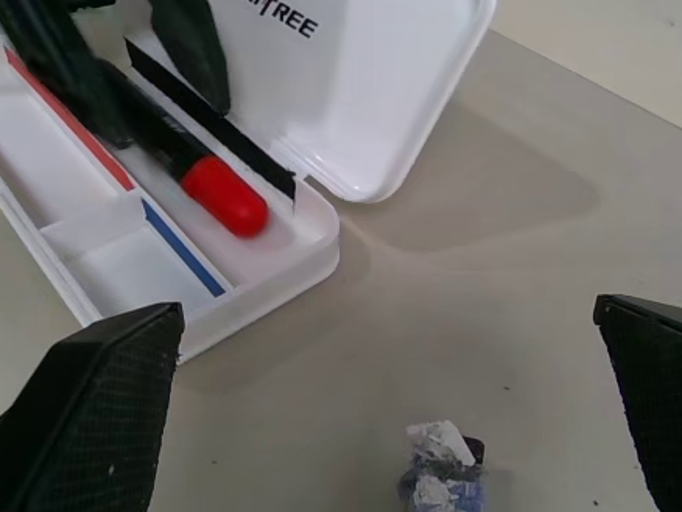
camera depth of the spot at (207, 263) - 0.199 meters
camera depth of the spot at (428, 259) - 0.224 meters
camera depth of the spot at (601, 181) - 0.266 meters
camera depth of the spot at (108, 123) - 0.197 meters
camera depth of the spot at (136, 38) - 0.291 meters
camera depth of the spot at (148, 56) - 0.277 meters
